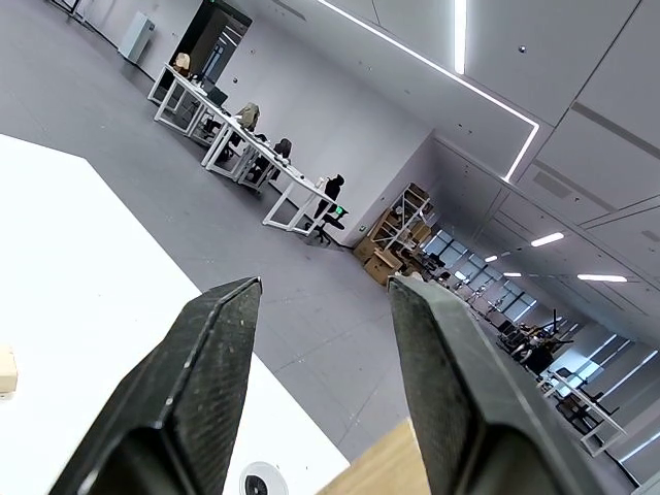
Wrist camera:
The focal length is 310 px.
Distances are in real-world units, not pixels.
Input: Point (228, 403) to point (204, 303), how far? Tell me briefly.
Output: Around 0.9 inches.
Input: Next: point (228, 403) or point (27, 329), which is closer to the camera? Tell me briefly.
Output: Going with point (228, 403).
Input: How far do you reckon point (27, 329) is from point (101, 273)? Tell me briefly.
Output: Just about 5.2 inches.
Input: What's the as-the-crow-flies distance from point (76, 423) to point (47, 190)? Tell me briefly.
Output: Around 15.6 inches, point to point.
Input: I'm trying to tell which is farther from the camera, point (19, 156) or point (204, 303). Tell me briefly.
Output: It's point (19, 156).
